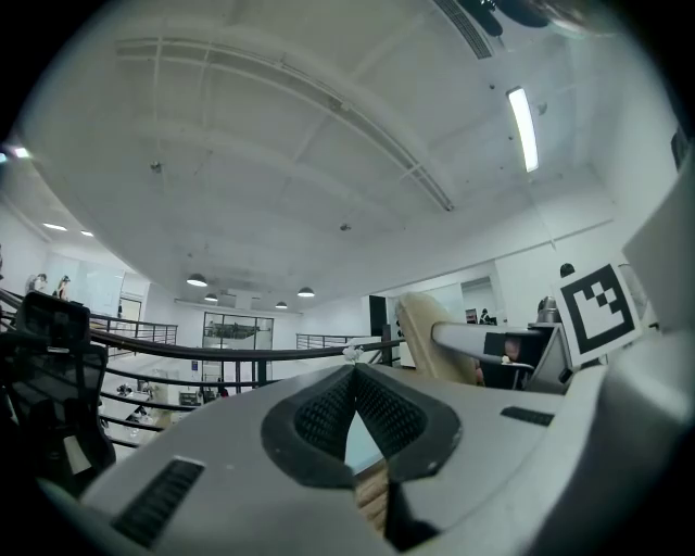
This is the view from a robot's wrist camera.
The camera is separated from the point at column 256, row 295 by 6.3 m.
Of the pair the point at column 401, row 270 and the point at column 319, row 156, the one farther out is the point at column 401, row 270.
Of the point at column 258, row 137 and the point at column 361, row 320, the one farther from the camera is the point at column 361, row 320.
